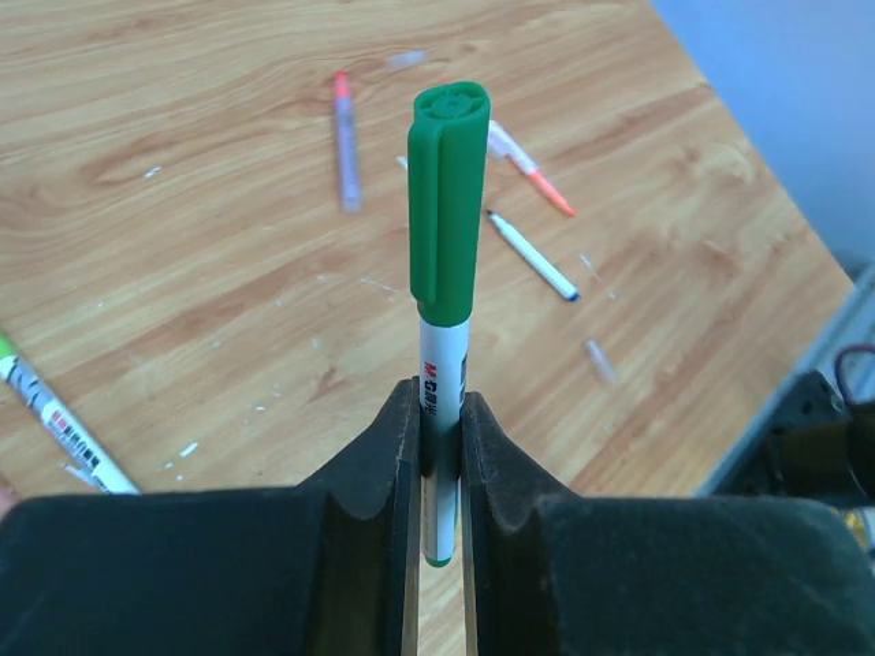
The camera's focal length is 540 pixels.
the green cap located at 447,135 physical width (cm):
1.1
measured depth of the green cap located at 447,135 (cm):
7.7
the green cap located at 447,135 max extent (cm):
4.2
